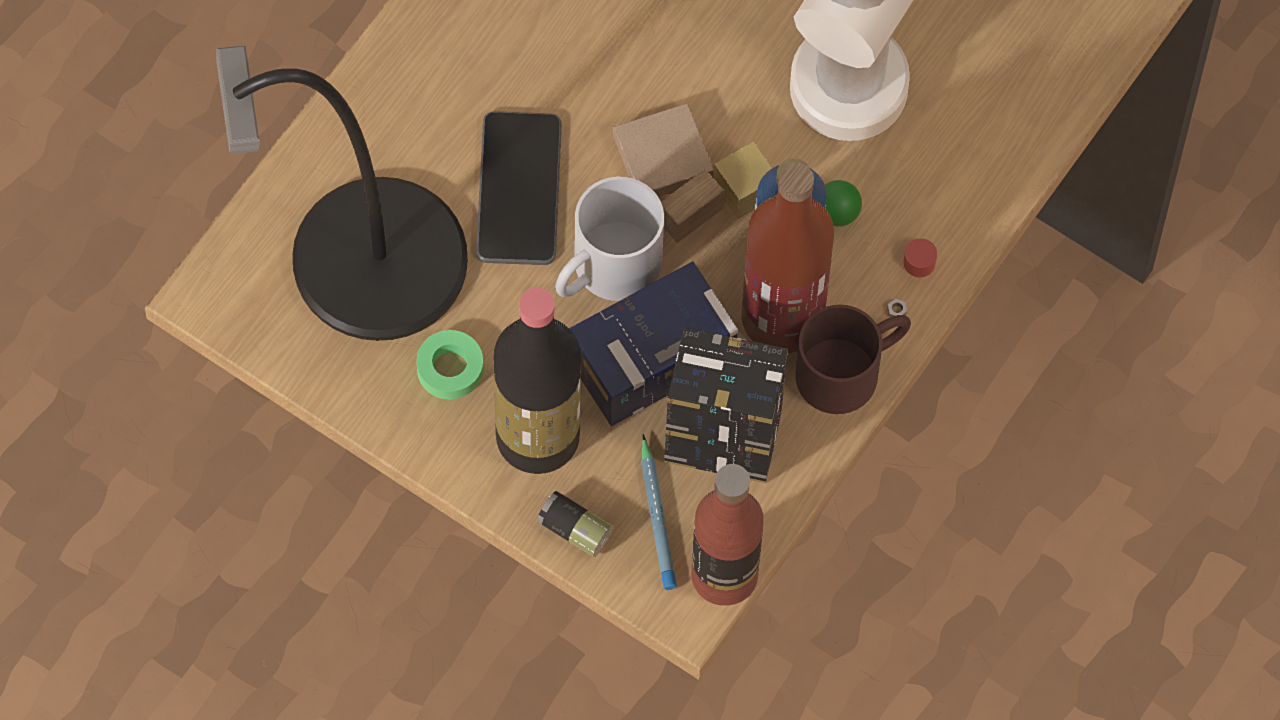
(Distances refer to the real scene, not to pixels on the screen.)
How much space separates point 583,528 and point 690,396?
173 mm

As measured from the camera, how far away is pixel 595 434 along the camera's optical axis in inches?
195.10

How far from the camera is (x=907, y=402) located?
5775mm

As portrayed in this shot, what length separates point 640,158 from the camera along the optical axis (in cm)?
503.8

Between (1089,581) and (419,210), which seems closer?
(419,210)

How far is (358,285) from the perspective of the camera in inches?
196.41

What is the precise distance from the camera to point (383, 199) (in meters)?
5.022

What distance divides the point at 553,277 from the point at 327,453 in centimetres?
78.9

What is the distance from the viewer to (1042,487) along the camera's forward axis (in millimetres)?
5740

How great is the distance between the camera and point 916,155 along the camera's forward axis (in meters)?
5.067

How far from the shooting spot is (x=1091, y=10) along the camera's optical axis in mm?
5126

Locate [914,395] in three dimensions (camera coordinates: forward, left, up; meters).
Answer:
(5.778, -0.289, -0.037)

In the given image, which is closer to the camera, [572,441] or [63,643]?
[572,441]

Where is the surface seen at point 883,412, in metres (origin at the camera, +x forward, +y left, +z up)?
(4.968, -0.220, -0.048)

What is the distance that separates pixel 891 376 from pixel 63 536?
3.643 feet

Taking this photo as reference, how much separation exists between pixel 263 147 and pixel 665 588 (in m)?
1.156

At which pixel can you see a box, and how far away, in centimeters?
(724, 403), 479.9 centimeters
